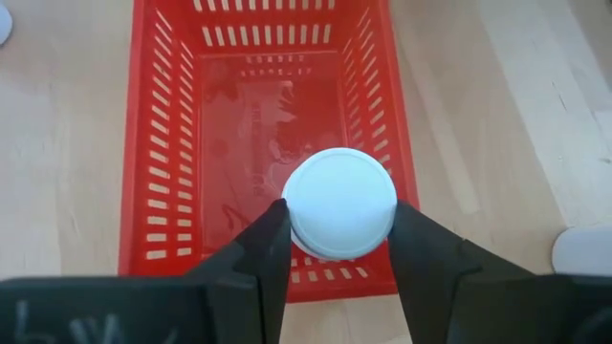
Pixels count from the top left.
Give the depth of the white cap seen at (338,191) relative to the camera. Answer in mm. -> Depth: 98 millimetres.
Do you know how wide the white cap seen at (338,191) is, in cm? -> I'd put it at 3.4 centimetres.
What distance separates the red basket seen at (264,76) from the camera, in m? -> The camera is 0.191 metres from the red basket seen at (264,76).
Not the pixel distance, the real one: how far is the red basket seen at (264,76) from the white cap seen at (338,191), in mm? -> ~119 millimetres
